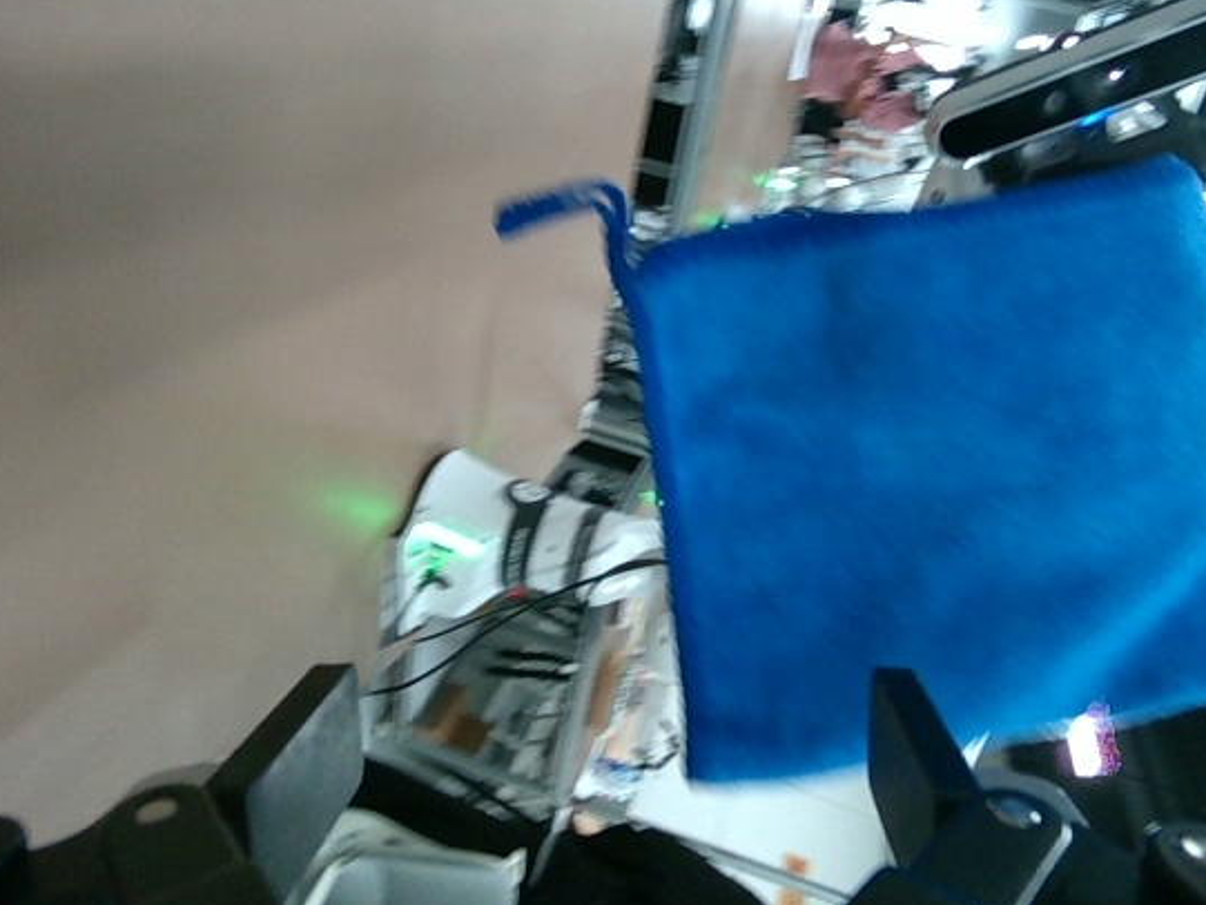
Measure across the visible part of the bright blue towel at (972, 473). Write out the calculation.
True span ≈ 14.7 cm
Endpoints: (933, 210), (1012, 737)
Apparent span = sqrt((1012 - 933)^2 + (737 - 210)^2) = 533 px
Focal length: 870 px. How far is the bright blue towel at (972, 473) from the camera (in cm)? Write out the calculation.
Depth = focal length * true span / apparent span = 870 * 14.7 / 533 = 24.0 cm
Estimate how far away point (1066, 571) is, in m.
0.235
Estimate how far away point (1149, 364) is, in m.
0.248
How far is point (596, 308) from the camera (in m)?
1.530
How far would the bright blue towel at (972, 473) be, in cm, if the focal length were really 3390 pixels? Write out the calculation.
Depth = focal length * true span / apparent span = 3390 * 14.7 / 533 = 93.5 cm
